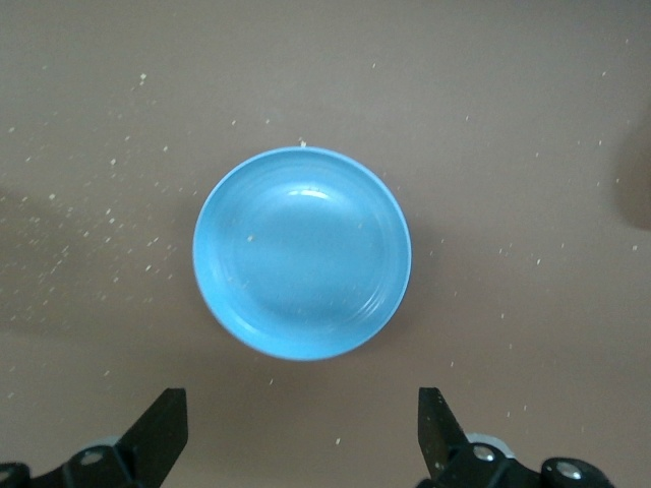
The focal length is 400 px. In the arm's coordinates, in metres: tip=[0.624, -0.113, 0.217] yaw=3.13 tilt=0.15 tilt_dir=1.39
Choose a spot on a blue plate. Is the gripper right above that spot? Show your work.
Blue plate: at (302, 266)
Spot straight below the gripper: (323, 259)
Error right in the picture ≈ -0.020 m
Error up in the picture ≈ -0.006 m
Picture right, in the arm's axes = (cos(yaw), sin(yaw)) = (cos(3.13), sin(3.13)) = (-1.000, 0.012)
Picture up, in the arm's axes = (-sin(yaw), cos(yaw)) = (-0.012, -1.000)
Move = error right · picture right + error up · picture up = -0.020 · (-1.000, 0.012) + (-0.006) · (-0.012, -1.000) = (0.020, 0.006) m
Target = tip + move = (0.624, -0.113) + (0.020, 0.006) = (0.644, -0.107) m
Length of the move = √(0.020² + 0.006²) = 0.021 m
Lined up (within 0.02 m)? 0.021 ≥ 0.02, so no
